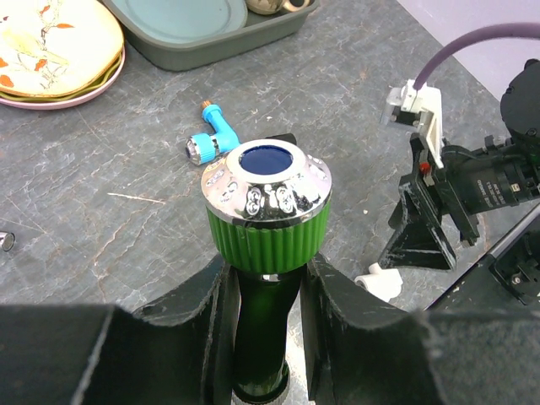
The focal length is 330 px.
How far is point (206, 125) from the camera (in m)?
0.47
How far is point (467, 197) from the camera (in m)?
0.29
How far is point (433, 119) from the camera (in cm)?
27.2
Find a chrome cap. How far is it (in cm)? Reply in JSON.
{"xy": [267, 185], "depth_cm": 8.7}
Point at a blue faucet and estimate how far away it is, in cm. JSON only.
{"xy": [203, 147], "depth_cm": 41.5}
